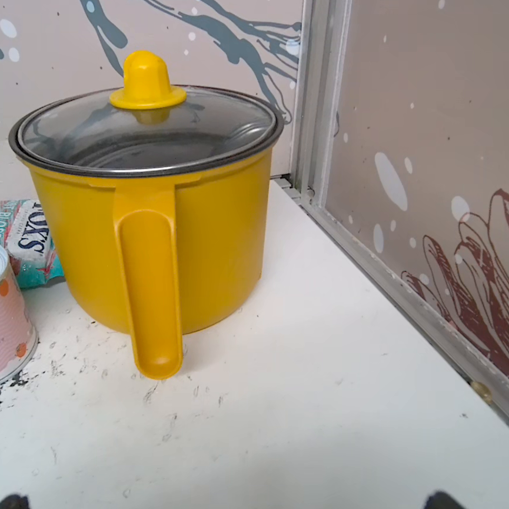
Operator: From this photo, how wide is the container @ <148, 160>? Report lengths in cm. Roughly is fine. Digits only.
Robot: 15
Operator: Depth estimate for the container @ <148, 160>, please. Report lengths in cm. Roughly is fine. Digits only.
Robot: 20
